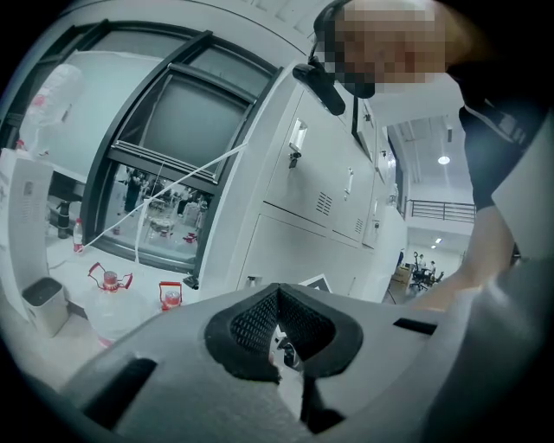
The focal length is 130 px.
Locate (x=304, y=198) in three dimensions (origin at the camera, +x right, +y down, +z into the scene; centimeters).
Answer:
(7.8, -5.9, 36.5)

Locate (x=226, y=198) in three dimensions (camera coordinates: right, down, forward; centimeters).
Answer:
(-24.1, -9.9, 59.7)

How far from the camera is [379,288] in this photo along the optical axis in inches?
30.84

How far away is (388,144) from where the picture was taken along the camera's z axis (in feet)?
2.783

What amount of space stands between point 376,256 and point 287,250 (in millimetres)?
812

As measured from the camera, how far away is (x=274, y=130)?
305 mm

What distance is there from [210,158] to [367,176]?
1037mm

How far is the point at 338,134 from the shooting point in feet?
1.403

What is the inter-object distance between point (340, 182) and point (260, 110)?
979 mm

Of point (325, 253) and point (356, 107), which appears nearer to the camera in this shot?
point (325, 253)

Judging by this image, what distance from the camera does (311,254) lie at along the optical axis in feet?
1.325

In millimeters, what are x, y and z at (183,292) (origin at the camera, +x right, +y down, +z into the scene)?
(-554, 436, 623)

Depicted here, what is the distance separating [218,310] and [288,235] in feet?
0.951

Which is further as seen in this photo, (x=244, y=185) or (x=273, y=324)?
(x=244, y=185)

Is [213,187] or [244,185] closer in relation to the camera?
[244,185]

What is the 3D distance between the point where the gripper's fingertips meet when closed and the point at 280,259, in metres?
0.239

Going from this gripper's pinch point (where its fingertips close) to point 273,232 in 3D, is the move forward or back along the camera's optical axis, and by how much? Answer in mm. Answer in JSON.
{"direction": "forward", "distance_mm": 212}

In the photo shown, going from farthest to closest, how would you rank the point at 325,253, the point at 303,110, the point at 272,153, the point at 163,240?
the point at 163,240, the point at 325,253, the point at 303,110, the point at 272,153

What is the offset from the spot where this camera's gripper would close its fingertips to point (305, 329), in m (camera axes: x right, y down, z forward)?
(0.011, 0.019, -0.040)

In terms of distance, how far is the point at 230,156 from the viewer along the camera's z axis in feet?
2.872

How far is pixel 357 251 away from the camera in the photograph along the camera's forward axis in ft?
1.930

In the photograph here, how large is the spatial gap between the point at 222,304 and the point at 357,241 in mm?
666

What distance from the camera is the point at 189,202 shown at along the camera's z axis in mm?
853

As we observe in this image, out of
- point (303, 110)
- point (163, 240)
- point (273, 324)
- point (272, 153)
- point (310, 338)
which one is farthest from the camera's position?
point (163, 240)

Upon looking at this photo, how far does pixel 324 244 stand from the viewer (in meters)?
0.432

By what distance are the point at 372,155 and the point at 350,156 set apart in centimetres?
28.6

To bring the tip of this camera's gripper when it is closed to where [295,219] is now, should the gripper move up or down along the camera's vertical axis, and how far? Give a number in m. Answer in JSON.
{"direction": "up", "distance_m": 0.053}
